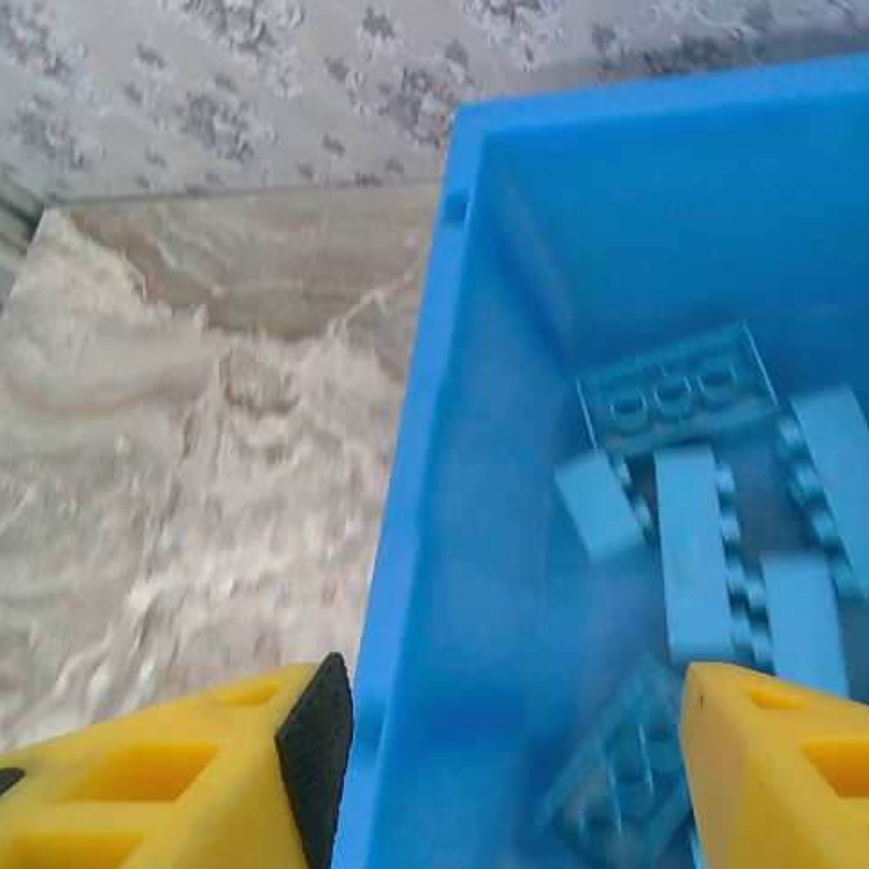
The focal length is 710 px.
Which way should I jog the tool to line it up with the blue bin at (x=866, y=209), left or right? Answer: right
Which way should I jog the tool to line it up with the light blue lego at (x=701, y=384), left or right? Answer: right
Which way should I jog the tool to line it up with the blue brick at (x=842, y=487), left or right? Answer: right
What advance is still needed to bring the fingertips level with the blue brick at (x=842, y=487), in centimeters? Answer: 12.0 centimeters
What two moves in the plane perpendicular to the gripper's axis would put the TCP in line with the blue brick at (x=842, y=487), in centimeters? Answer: right: 10.2 centimeters and down: 3.5 centimeters
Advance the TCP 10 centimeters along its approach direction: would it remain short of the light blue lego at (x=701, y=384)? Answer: yep
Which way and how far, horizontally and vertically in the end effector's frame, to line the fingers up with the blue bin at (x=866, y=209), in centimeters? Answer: right: 10.3 centimeters and up: 4.3 centimeters
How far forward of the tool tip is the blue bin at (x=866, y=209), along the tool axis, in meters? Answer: 0.145 meters
